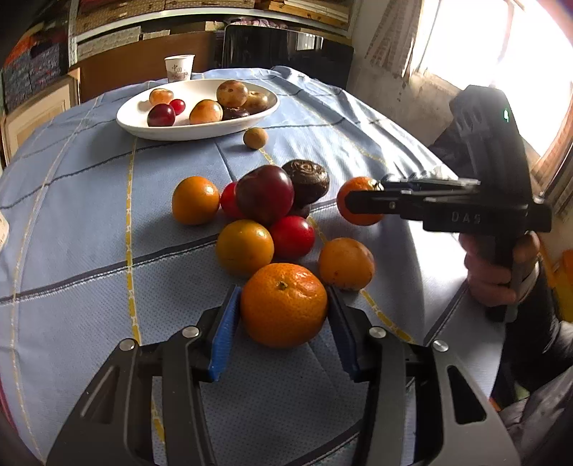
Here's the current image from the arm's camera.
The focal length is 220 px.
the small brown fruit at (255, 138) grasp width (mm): 30
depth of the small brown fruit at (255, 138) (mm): 238
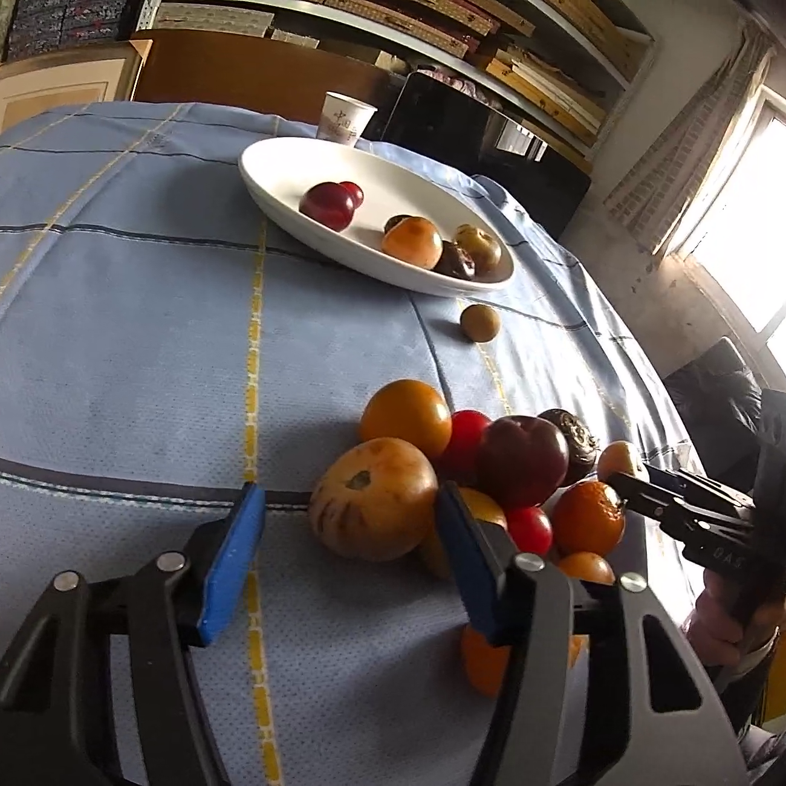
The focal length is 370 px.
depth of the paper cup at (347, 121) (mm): 387
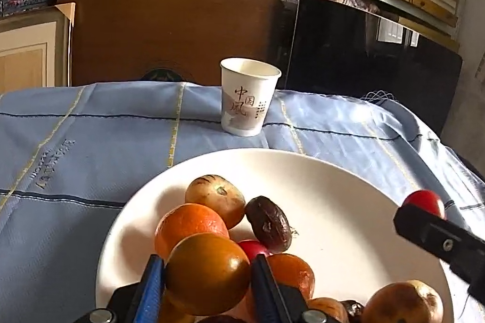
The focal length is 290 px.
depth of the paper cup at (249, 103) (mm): 323
